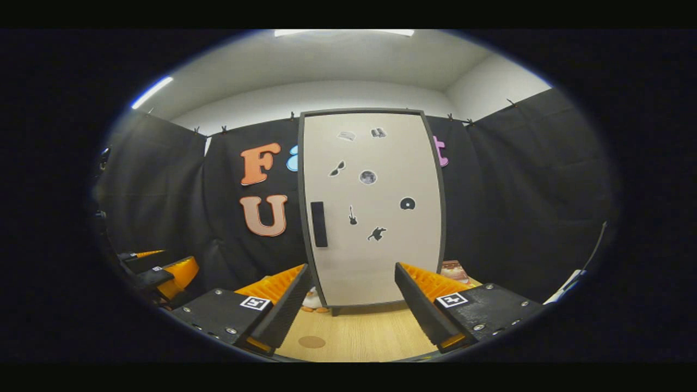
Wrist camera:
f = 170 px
the spot at (295, 280) depth (mm) = 115
sensor-to-spot at (438, 219) distance (mm) = 414
3D dist the spot at (438, 219) to the spot at (273, 186) (mm) = 881
the spot at (273, 186) camera range (mm) = 906
the spot at (466, 142) depth (from camera) (mm) = 905
